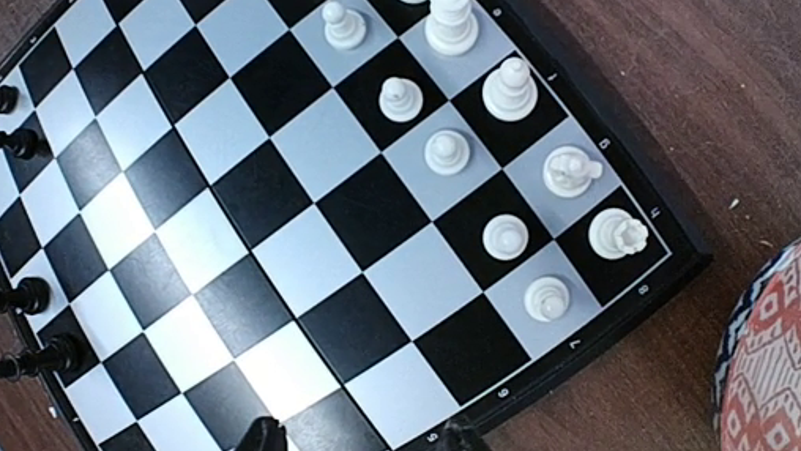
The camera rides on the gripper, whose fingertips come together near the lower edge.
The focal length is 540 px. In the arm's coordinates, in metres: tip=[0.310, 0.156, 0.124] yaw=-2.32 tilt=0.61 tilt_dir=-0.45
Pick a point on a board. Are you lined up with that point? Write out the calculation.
Board: pixel (251, 245)
Where the gripper would land, going straight down: (415, 346)
Offset right in the picture ≈ -0.063 m
Offset up in the picture ≈ 0.038 m
Picture right, in the arm's axes = (cos(yaw), sin(yaw)) = (cos(-2.32), sin(-2.32)) = (-0.681, -0.732)
Picture up, in the arm's axes = (-sin(yaw), cos(yaw)) = (0.732, -0.681)
Move = offset right × picture right + offset up × picture up = -0.063 × (-0.681, -0.732) + 0.038 × (0.732, -0.681) = (0.071, 0.020) m
Goal = tip + move = (0.310, 0.156) + (0.071, 0.020) = (0.381, 0.176) m
Length of the move = √(0.071² + 0.020²) = 0.074 m
Lined up (within 0.02 m)? 0.074 ≥ 0.02, so no
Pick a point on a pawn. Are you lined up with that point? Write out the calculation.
Pawn: pixel (346, 30)
Where the gripper would land, going straight down: (415, 346)
Offset right in the picture ≈ -0.021 m
Offset up in the picture ≈ 0.116 m
Picture right, in the arm's axes = (cos(yaw), sin(yaw)) = (cos(-2.32), sin(-2.32)) = (-0.681, -0.732)
Picture up, in the arm's axes = (-sin(yaw), cos(yaw)) = (0.732, -0.681)
Move = offset right × picture right + offset up × picture up = -0.021 × (-0.681, -0.732) + 0.116 × (0.732, -0.681) = (0.099, -0.064) m
Goal = tip + move = (0.310, 0.156) + (0.099, -0.064) = (0.409, 0.092) m
Length of the move = √(0.099² + (-0.064)²) = 0.118 m
Lined up (within 0.02 m)? 0.118 ≥ 0.02, so no
